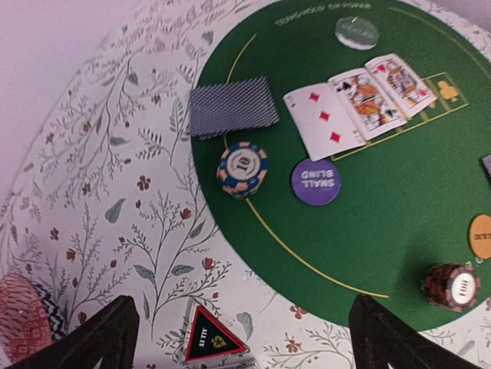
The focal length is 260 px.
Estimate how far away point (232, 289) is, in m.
0.223
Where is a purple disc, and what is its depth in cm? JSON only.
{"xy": [316, 180], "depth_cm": 23.9}
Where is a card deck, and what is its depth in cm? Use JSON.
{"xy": [393, 73], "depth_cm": 26.7}
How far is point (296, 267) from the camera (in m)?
0.221
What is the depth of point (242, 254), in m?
0.231
